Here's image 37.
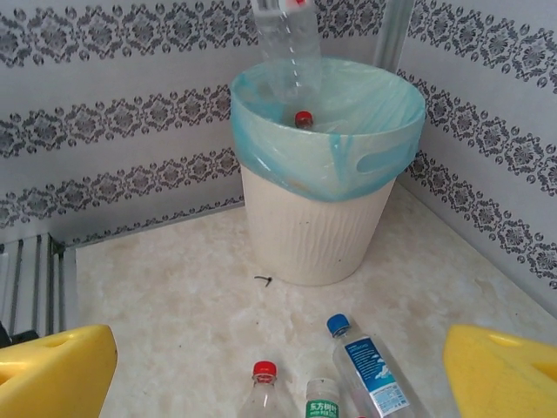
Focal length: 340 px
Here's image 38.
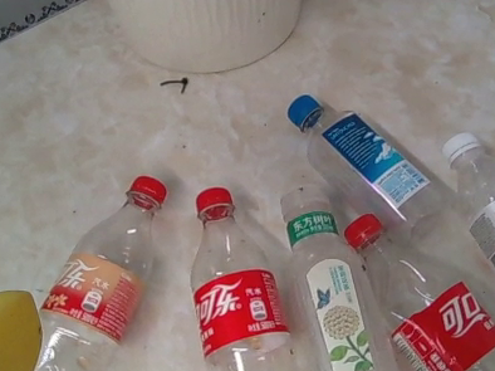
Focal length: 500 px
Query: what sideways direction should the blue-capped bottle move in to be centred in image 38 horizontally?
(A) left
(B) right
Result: A
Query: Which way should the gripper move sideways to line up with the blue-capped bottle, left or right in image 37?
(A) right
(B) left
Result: A
